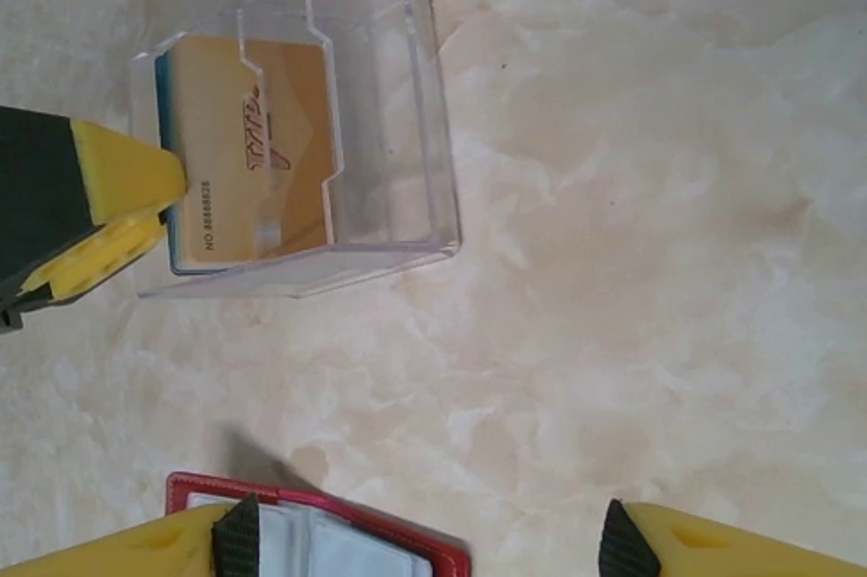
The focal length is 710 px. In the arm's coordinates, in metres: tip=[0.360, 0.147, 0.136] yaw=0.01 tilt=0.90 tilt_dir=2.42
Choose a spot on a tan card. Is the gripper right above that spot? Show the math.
Tan card: at (254, 149)
Spot straight below the gripper: (752, 440)
Gap right in the image ≈ -0.153 m
Gap up in the image ≈ 0.098 m
Image right, in the arm's axes = (cos(yaw), sin(yaw)) = (cos(0.01), sin(0.01)) = (1.000, 0.010)
Image up, in the arm's axes = (-sin(yaw), cos(yaw)) = (-0.010, 1.000)
Move = gap right × image right + gap up × image up = -0.153 × (1.000, 0.010) + 0.098 × (-0.010, 1.000) = (-0.154, 0.096) m
Goal = tip + move = (0.360, 0.147) + (-0.154, 0.096) = (0.206, 0.243) m
Length of the move = √((-0.154)² + 0.096²) = 0.181 m
Lined up (within 0.02 m)? 0.181 ≥ 0.02, so no
